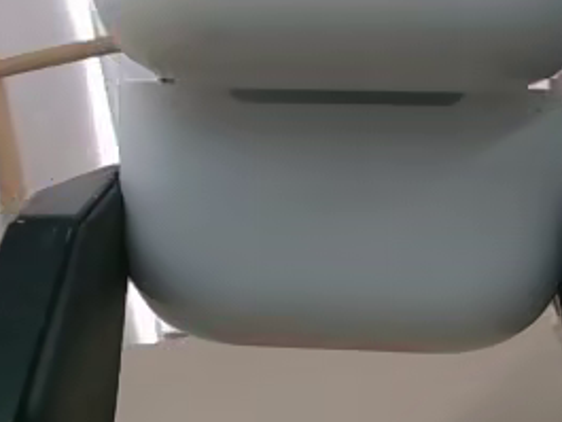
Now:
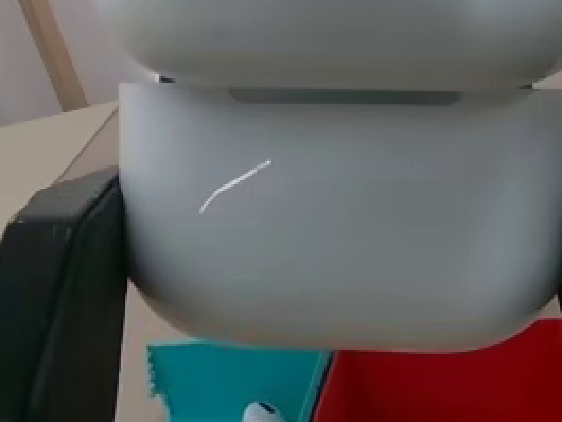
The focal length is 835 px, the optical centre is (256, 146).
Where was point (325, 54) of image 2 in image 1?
moved
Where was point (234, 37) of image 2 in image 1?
moved
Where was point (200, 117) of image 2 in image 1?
moved
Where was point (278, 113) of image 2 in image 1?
moved
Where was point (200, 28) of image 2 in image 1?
moved
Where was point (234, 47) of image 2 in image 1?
moved
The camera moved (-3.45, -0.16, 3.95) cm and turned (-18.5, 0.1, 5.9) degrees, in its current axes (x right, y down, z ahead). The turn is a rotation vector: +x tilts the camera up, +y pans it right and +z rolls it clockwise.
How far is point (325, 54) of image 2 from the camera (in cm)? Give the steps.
Match in image 1: it moved, so can't triangulate
Estimated depth: about 8.0 cm
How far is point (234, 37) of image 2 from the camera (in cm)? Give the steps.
Match in image 1: it moved, so can't triangulate
Estimated depth: about 8.0 cm
